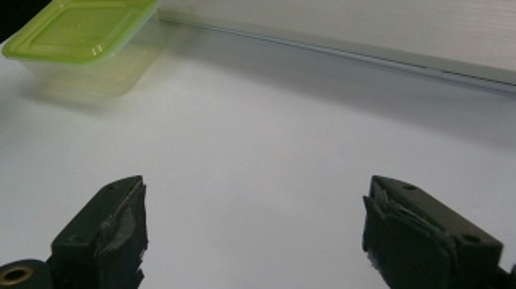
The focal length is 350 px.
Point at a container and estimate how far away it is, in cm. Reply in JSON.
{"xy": [86, 46], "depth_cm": 30.4}
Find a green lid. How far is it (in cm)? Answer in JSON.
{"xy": [85, 25], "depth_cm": 33.4}
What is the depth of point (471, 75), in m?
0.218
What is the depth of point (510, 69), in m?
0.203
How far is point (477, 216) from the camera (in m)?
0.179
